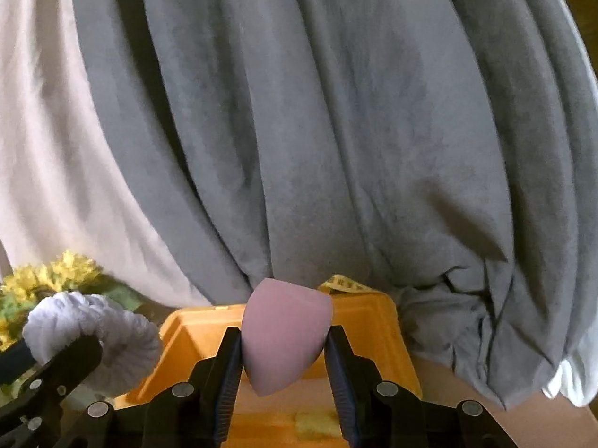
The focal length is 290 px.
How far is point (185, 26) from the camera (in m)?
0.263
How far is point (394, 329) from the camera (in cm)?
28.6
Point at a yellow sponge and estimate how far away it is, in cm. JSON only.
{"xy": [316, 424], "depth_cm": 18.9}
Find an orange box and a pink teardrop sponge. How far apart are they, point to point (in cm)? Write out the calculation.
Orange box: at (194, 339), depth ≈ 39.6 cm
Pink teardrop sponge: at (283, 339), depth ≈ 10.4 cm
Difference in the image plane ≈ 15.6 cm
Depth difference = 39.6 − 10.4 = 29.2 cm
Distance = √(difference in the image plane² + depth difference²) = √(15.6² + 29.2²) = 33.1 cm
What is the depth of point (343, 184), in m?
0.334
